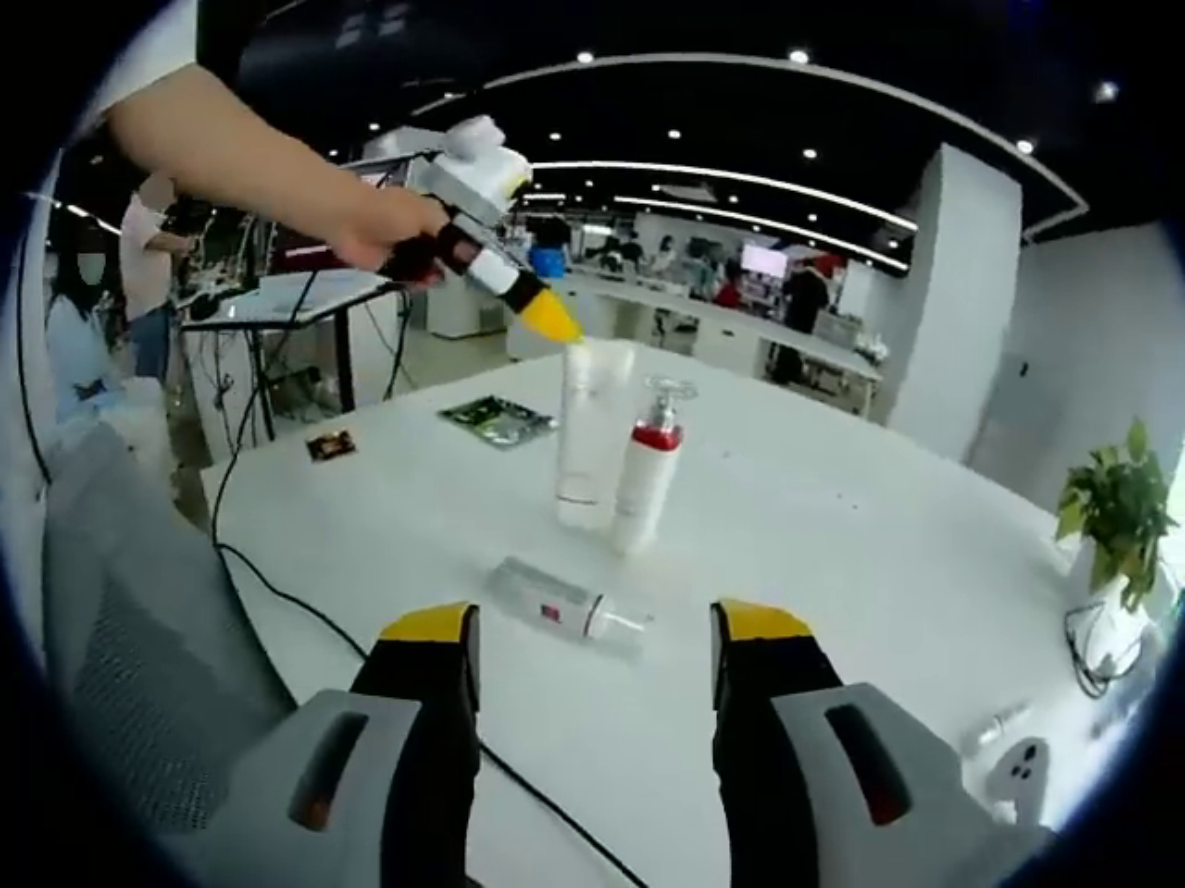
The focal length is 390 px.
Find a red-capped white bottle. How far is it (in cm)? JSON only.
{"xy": [656, 439], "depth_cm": 30.2}
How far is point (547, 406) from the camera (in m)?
0.647
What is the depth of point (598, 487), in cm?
34.8
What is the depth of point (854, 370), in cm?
195.0
